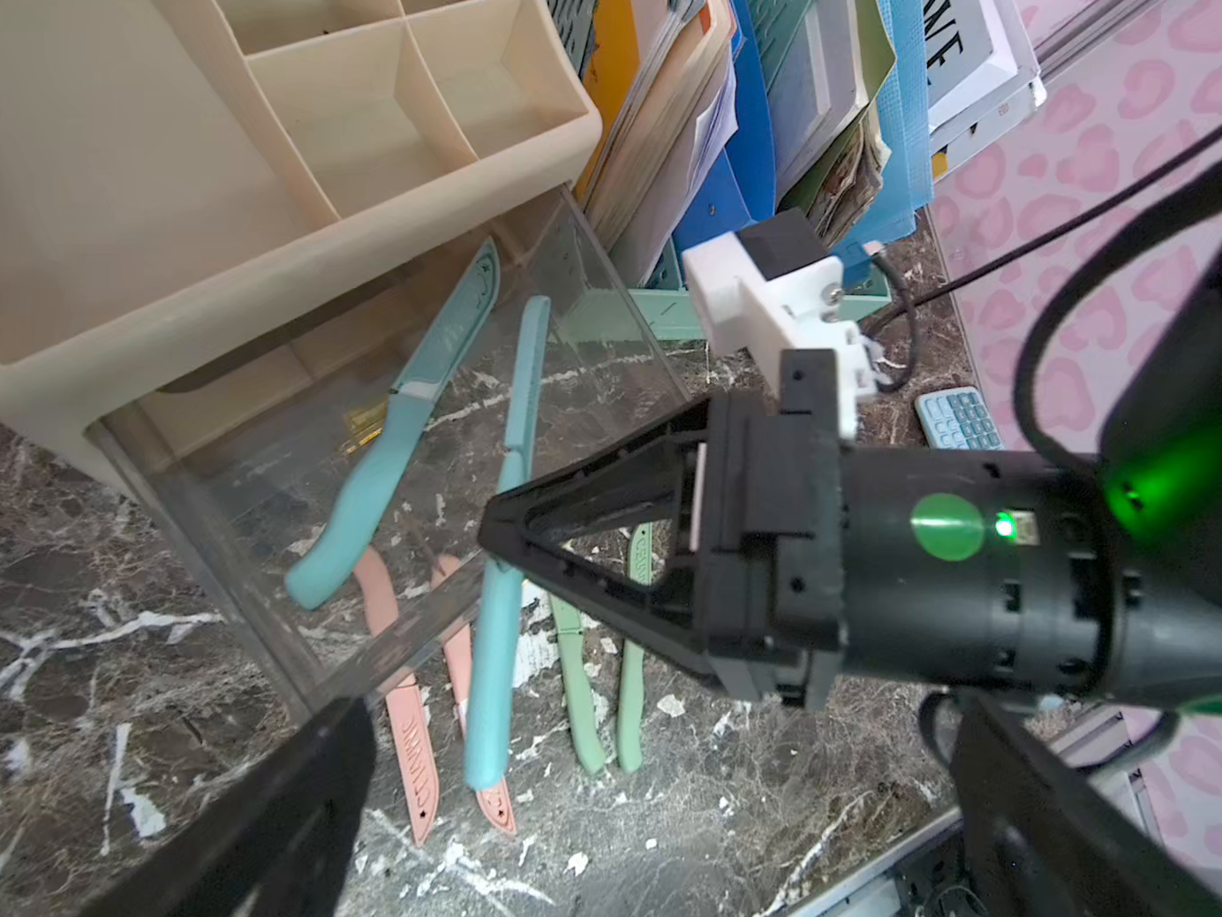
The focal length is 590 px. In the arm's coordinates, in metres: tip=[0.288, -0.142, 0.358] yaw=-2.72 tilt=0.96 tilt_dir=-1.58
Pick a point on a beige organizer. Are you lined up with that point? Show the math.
Beige organizer: pixel (183, 101)
Spot straight below the gripper: (476, 685)
Offset right in the picture ~ -0.112 m
Offset up in the picture ~ 0.165 m
Picture right, in the arm's axes = (cos(yaw), sin(yaw)) = (cos(-2.72), sin(-2.72)) = (-0.912, -0.409)
Picture up, in the arm's axes = (-sin(yaw), cos(yaw)) = (0.409, -0.912)
Move = offset right * picture right + offset up * picture up = -0.112 * (-0.912, -0.409) + 0.165 * (0.409, -0.912) = (0.170, -0.105) m
Goal = tip + move = (0.288, -0.142) + (0.170, -0.105) = (0.458, -0.247) m
Distance to move = sqrt(0.170**2 + (-0.105)**2) = 0.200 m
Lined up (within 0.02 m)? 0.200 >= 0.02, so no
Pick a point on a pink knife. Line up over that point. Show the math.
Pink knife: pixel (412, 741)
Spot straight below the gripper: (476, 685)
Offset right in the picture ~ 0.024 m, ignoring height (the point only appears left of the landing spot because of the viewpoint)
Offset up in the picture ~ -0.042 m
Picture right, in the arm's axes = (cos(yaw), sin(yaw)) = (cos(-2.72), sin(-2.72)) = (-0.912, -0.409)
Picture up, in the arm's axes = (-sin(yaw), cos(yaw)) = (0.409, -0.912)
Move = offset right * picture right + offset up * picture up = 0.024 * (-0.912, -0.409) + (-0.042) * (0.409, -0.912) = (-0.039, 0.028) m
Goal = tip + move = (0.288, -0.142) + (-0.039, 0.028) = (0.249, -0.114) m
Distance to move = sqrt((-0.039)**2 + 0.028**2) = 0.048 m
Lined up before moving (within 0.02 m)? 0.048 >= 0.02, so no
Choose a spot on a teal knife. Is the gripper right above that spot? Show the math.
Teal knife: pixel (348, 535)
Spot straight below the gripper: (476, 685)
Offset right in the picture ~ -0.040 m
Offset up in the picture ~ 0.048 m
Picture right, in the arm's axes = (cos(yaw), sin(yaw)) = (cos(-2.72), sin(-2.72)) = (-0.912, -0.409)
Picture up, in the arm's axes = (-sin(yaw), cos(yaw)) = (0.409, -0.912)
Move = offset right * picture right + offset up * picture up = -0.040 * (-0.912, -0.409) + 0.048 * (0.409, -0.912) = (0.056, -0.027) m
Goal = tip + move = (0.288, -0.142) + (0.056, -0.027) = (0.344, -0.169) m
Distance to move = sqrt(0.056**2 + (-0.027)**2) = 0.062 m
Lined up (within 0.02 m)? 0.062 >= 0.02, so no
